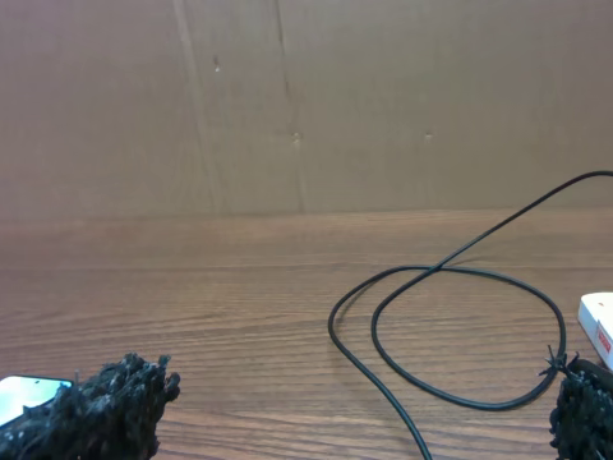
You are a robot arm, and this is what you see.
How far ahead of the fingertips is the phone, measured along the gripper's pointing direction? Reply in plain English. Close to 17.9 cm.
wrist cam: the phone above or below the jaws' center line, how far
Reply in plain English. It's 19.3 cm down.
Sideways distance, fingertips to the phone? Reply in plain English. About 28.6 cm to the left.
